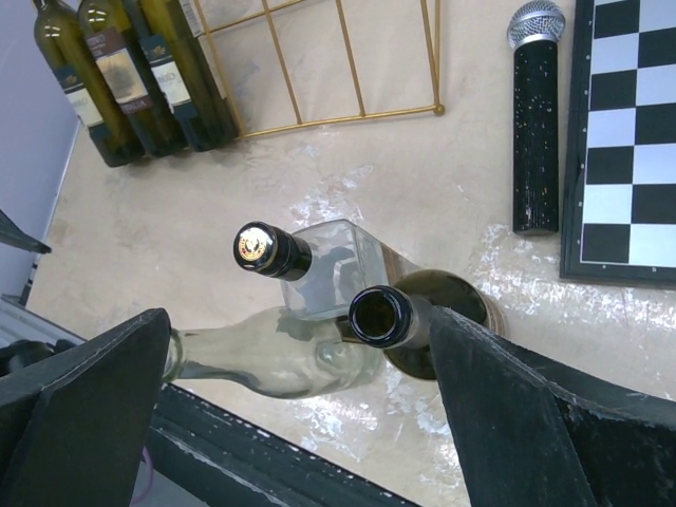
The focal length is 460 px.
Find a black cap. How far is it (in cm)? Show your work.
Position in the image: (270, 254)
Edge pixels: (264, 274), (279, 229)
Size in pixels = sqrt((279 - 264)^2 + (274 - 229)^2) = 47 px
Actual size ≈ 2.7 cm
Depth = focal length * actual size / size in pixels = 460 * 2.7 / 47 = 26.4 cm
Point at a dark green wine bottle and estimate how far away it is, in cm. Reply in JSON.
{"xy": [59, 41], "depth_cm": 59.6}
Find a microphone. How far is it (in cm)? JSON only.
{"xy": [536, 31], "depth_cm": 43.3}
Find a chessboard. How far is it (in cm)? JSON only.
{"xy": [651, 222], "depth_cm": 38.6}
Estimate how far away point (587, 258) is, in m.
0.404
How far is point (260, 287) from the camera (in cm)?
58.5
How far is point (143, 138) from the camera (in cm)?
64.1
